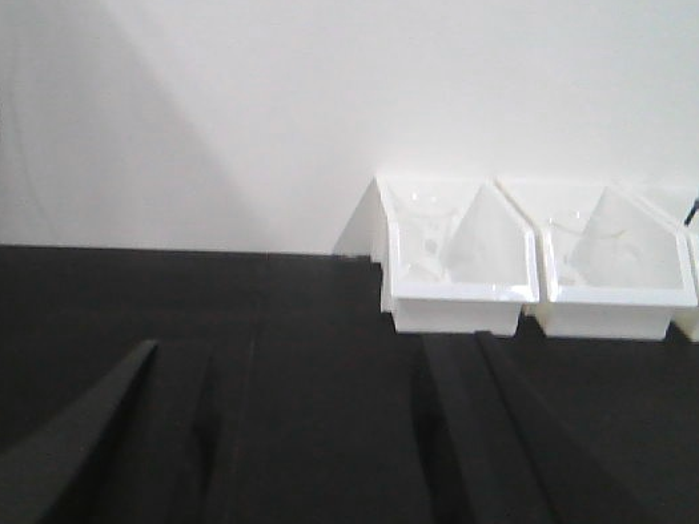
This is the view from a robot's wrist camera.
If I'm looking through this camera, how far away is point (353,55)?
0.792 m

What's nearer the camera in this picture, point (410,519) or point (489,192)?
Point (410,519)

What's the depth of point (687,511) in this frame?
0.503 m

